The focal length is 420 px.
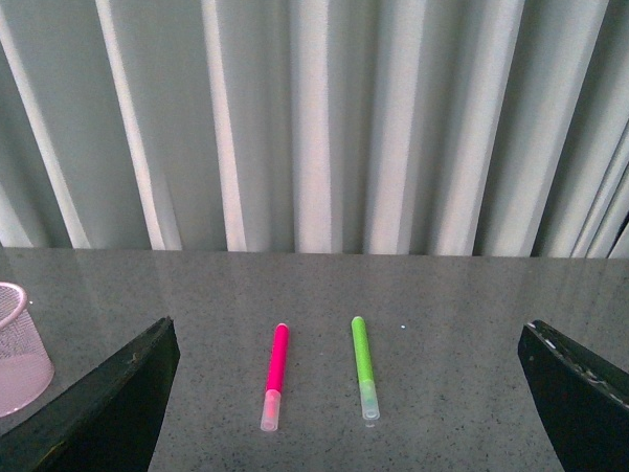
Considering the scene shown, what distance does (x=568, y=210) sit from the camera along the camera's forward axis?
606 millimetres

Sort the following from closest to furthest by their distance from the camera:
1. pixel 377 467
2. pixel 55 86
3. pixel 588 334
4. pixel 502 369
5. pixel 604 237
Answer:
pixel 377 467 < pixel 502 369 < pixel 588 334 < pixel 55 86 < pixel 604 237

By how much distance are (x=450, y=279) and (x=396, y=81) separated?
28.3cm

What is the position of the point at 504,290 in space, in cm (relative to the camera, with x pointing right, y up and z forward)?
(26.2, -7.5, 57.5)

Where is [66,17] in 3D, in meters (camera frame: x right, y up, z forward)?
(-0.312, 0.275, 0.515)

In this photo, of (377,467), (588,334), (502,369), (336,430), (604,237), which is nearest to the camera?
(377,467)

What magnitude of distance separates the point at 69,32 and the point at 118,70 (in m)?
0.09

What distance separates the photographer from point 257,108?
0.57 metres

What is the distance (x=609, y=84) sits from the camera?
1.696ft

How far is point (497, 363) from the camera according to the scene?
0.45 metres

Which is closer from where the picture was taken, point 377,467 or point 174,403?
point 377,467

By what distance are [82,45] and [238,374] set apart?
0.47 m

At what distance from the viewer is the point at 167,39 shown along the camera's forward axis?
1.751 feet

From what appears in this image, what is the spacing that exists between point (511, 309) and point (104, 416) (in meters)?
0.56

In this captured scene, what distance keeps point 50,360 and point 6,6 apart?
41.0cm

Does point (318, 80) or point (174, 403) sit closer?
point (174, 403)

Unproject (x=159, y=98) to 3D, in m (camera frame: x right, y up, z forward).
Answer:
(-0.210, 0.186, 0.559)

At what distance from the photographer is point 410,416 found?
1.287 ft

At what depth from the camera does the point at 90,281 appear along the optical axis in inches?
23.10

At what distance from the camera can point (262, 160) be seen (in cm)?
60.7

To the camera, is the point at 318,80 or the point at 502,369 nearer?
the point at 502,369

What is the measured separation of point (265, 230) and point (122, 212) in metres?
0.24

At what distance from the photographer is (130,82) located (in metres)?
0.52
